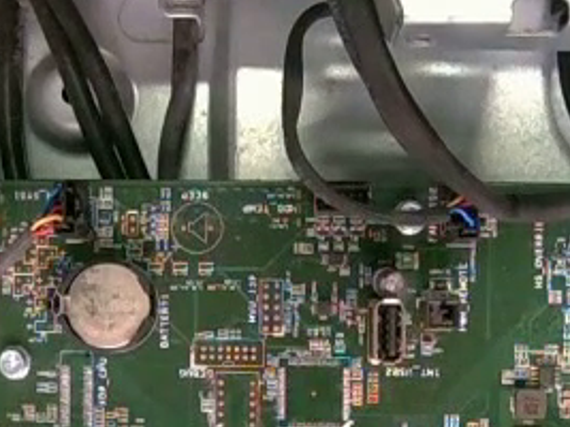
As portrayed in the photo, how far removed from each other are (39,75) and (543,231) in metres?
0.133

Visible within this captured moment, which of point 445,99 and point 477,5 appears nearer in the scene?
point 477,5

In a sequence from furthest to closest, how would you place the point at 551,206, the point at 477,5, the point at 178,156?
1. the point at 178,156
2. the point at 551,206
3. the point at 477,5

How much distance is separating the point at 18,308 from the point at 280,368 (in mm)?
65

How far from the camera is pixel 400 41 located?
0.432 feet

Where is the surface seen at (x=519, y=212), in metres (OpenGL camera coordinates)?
(0.052, 0.000, -0.188)

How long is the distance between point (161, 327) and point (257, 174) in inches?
1.85

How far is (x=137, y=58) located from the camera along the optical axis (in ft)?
0.747

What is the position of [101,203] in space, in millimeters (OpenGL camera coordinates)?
(-44, 2, -205)

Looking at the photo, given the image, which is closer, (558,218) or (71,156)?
(558,218)

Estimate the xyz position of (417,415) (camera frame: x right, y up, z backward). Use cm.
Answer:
(3.1, -4.8, -19.7)

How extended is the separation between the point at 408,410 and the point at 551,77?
9.2 centimetres

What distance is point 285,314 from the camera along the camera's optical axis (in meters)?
0.201

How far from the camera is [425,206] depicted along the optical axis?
20.3cm

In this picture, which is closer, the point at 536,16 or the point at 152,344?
the point at 536,16

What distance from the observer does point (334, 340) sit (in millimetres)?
200

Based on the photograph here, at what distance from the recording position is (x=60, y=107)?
22.4cm

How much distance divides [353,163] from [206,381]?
2.62 inches

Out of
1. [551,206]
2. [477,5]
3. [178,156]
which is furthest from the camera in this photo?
[178,156]

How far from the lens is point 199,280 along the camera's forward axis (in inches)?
7.96

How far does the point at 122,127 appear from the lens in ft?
0.711

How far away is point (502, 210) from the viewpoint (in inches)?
7.25

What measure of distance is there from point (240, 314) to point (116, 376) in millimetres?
33
